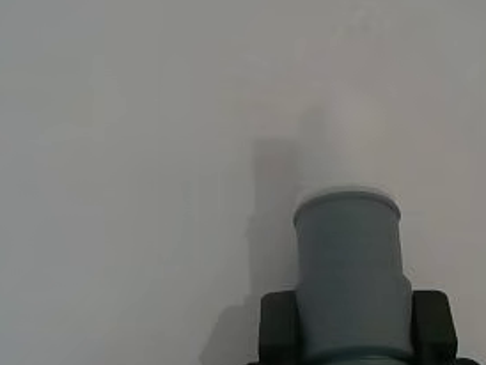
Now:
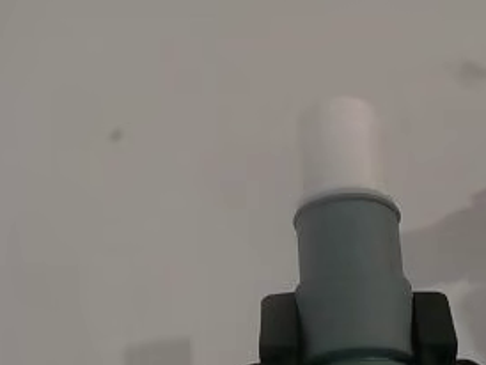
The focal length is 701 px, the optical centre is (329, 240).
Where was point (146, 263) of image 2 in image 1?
[276, 49]
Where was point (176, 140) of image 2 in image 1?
out of view
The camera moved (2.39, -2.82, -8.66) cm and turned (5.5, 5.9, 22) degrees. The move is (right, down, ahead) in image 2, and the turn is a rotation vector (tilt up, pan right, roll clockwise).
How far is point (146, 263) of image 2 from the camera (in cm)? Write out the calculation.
Match in image 1: (276, 49)
Lens distortion: small
Without the rotation = (276, 49) rotated by (-5.5, -5.9, -22) degrees = (151, 162)
Parallax in y = 162 - 263 = -101 px
Pixels from centre = 162 - 240 = -78 px
Depth = (focal length * move down - pixels from centre * move ahead) / parallax = (701 * (-2.82) - (-78) * (-8.66)) / (-101) = (-1976.82 - 675.48) / (-101) = -2652.3 / (-101) = 26.3 cm
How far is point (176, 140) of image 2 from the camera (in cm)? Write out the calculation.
Match in image 1: out of view, so can't triangulate
Estimated depth ≈ 30.3 cm
